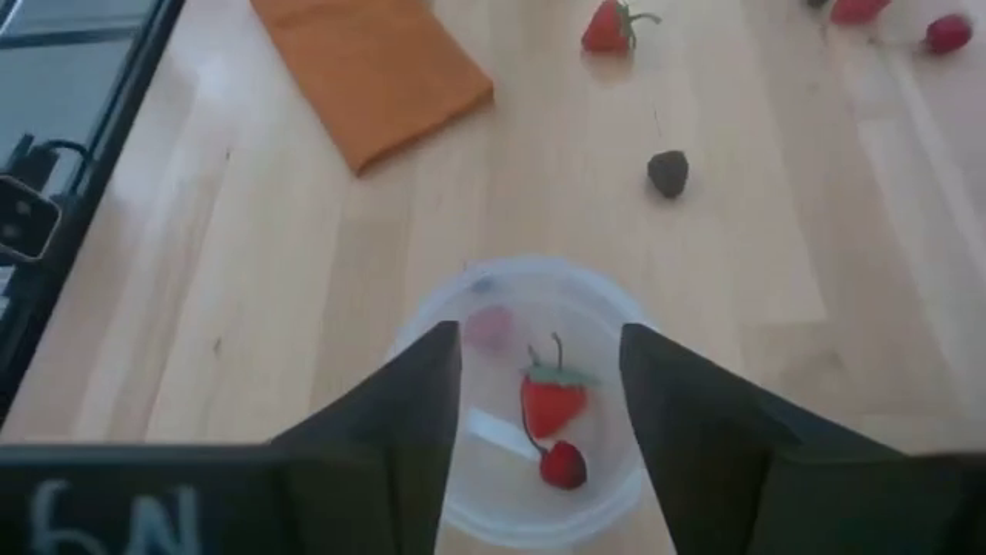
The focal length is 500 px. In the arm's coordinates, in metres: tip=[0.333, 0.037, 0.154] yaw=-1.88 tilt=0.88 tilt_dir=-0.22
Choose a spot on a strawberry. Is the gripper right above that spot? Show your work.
Strawberry: at (550, 401)
Going straight down, the gripper lands at: (550, 469)
Gap right in the image ≈ 0.002 m
Gap up in the image ≈ 0.029 m
Image right, in the arm's axes = (cos(yaw), sin(yaw)) = (cos(-1.88), sin(-1.88)) = (-0.304, -0.953)
Image up, in the arm's axes = (-sin(yaw), cos(yaw)) = (0.953, -0.304)
Move = gap right · image right + gap up · image up = 0.002 · (-0.304, -0.953) + 0.029 · (0.953, -0.304) = (0.027, -0.011) m
New position = tip + move = (0.333, 0.037) + (0.027, -0.011) = (0.360, 0.026) m
Length of the move = √(0.027² + (-0.011)²) = 0.029 m
Lined up (within 0.02 m)? 0.029 ≥ 0.02, so no
